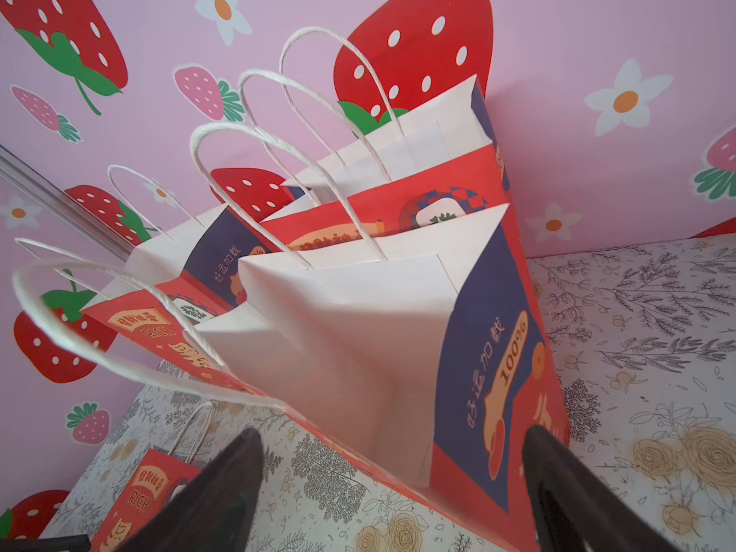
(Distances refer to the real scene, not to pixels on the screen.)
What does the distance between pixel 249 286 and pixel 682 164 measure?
421 mm

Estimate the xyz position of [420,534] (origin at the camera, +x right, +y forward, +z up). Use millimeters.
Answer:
(54, 309, -240)

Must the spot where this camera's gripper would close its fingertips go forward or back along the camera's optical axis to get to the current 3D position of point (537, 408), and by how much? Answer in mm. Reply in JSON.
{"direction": "forward", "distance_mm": 82}

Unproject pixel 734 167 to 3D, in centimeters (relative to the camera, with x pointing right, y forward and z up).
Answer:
(35.6, 27.1, 9.8)

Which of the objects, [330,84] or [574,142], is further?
[330,84]

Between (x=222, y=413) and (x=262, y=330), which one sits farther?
(x=222, y=413)

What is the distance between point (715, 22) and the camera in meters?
0.209

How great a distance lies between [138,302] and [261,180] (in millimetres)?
243

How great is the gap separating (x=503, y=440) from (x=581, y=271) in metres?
0.327

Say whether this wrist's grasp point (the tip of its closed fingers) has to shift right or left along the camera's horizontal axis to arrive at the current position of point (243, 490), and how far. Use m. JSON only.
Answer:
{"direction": "left", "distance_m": 0.043}

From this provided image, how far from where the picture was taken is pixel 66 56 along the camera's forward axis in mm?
458

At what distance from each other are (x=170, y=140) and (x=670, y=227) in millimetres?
702

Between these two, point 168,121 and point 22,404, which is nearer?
point 168,121

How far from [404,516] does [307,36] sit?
48.3cm

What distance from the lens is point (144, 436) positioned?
65.4cm

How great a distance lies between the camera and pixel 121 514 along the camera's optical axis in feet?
1.784

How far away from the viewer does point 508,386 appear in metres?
0.150

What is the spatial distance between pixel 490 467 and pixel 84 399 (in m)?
0.930

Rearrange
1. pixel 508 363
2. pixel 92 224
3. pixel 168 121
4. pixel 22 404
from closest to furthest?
pixel 508 363 → pixel 168 121 → pixel 22 404 → pixel 92 224

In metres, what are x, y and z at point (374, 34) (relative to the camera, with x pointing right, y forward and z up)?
(0.008, 0.305, 0.225)

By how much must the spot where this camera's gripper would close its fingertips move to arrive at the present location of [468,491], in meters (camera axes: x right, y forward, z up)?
(0.032, 0.024, -0.030)

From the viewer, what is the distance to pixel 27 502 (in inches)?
26.28

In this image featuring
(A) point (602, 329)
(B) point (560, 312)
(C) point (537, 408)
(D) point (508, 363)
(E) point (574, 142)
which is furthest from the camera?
(B) point (560, 312)

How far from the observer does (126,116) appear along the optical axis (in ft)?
1.653

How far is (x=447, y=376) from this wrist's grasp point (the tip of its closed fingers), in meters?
0.029

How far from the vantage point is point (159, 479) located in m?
0.546

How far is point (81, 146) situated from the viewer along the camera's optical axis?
592 mm
